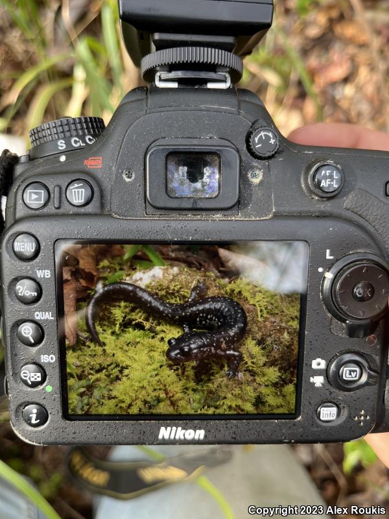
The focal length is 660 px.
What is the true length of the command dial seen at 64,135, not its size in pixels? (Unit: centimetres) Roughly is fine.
About 2 centimetres
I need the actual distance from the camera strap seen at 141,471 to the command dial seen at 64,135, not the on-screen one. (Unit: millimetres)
About 117 millimetres
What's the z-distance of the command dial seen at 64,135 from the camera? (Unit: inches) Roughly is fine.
About 7 inches
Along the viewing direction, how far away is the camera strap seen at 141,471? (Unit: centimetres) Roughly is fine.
About 23 centimetres
